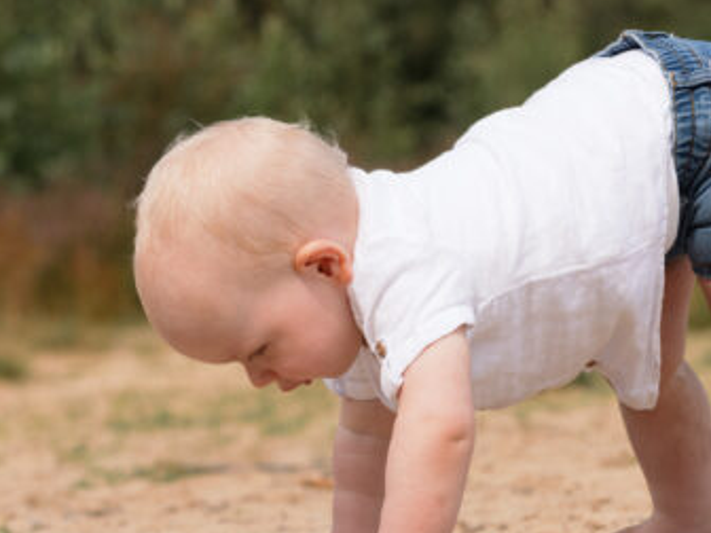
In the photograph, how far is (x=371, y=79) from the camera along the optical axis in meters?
43.5

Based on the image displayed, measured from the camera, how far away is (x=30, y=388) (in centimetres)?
1738

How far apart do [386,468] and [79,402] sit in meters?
10.5

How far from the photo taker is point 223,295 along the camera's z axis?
17.0ft

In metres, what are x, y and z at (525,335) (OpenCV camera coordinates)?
(0.29, 0.12, 5.40)

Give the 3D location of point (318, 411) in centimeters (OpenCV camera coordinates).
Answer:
(-16, 65, 1417)

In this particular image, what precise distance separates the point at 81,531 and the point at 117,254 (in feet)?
45.3

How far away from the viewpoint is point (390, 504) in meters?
5.16

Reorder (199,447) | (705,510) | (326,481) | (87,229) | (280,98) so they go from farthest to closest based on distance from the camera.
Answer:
(280,98), (87,229), (199,447), (326,481), (705,510)

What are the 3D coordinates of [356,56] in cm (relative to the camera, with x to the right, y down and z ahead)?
(1, -282, 4262)

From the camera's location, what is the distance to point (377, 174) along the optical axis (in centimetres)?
566

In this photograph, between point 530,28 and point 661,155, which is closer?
point 661,155

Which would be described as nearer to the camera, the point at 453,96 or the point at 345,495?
the point at 345,495

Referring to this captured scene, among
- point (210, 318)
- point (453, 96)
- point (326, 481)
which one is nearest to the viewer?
point (210, 318)

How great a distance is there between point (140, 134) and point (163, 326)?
2602 cm

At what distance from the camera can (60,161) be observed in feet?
94.3

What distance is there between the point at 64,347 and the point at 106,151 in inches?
423

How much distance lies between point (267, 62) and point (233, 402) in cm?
1958

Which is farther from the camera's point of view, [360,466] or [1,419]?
[1,419]

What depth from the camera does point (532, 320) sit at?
5382mm

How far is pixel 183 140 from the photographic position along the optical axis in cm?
561

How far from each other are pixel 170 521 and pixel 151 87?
22.8m

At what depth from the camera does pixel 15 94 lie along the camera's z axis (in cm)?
2865
